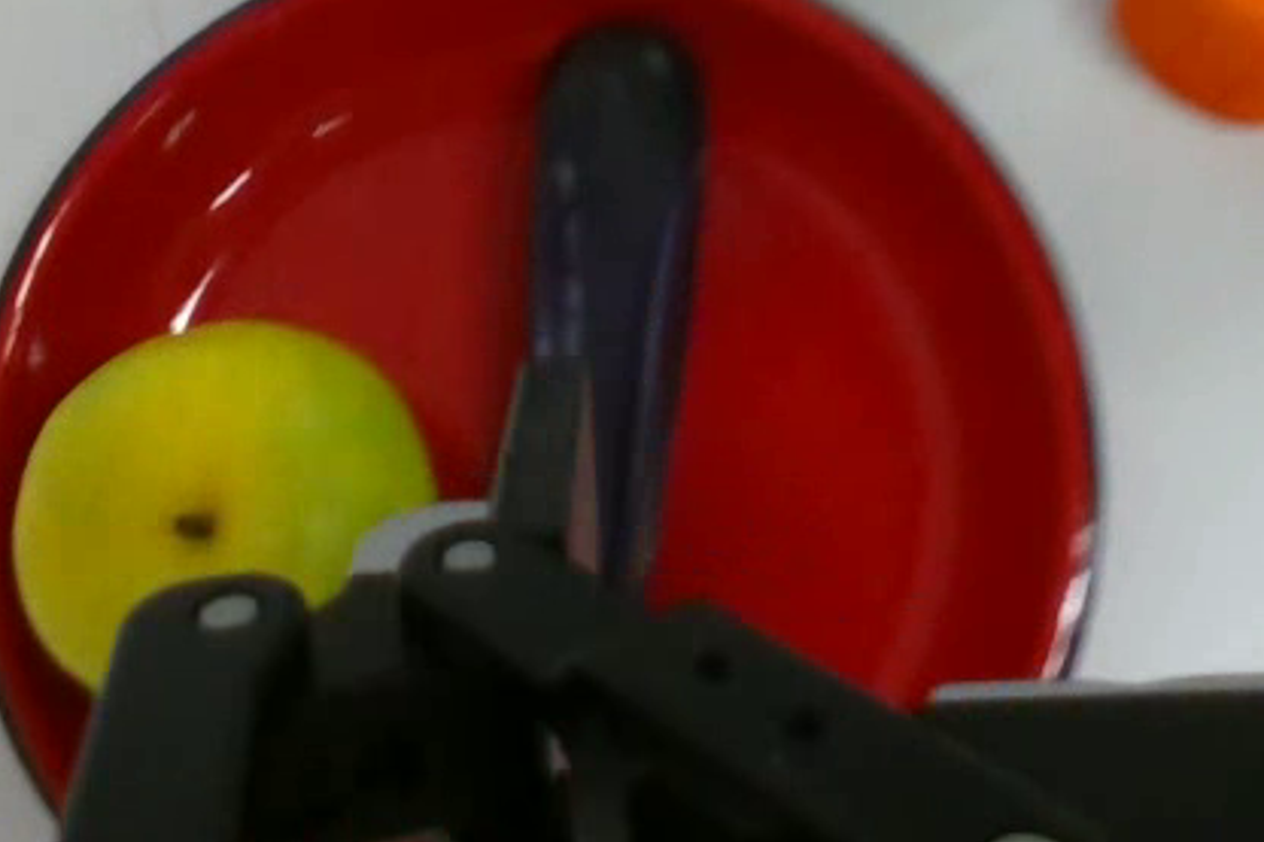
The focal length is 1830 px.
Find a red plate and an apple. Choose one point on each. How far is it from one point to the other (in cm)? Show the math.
Red plate: at (937, 369), depth ≈ 41.5 cm
Apple: at (223, 490), depth ≈ 35.6 cm
Offset in the image plane ≈ 14.7 cm
Depth offset = 41.5 - 35.6 = 5.9 cm
Total distance = √(offset in the image plane² + depth offset²) = √(14.7² + 5.9²) = 15.8 cm
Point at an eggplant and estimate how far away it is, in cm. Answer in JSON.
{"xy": [612, 247], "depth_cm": 39.5}
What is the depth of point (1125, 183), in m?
0.436
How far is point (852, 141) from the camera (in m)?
0.421
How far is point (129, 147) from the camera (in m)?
0.410
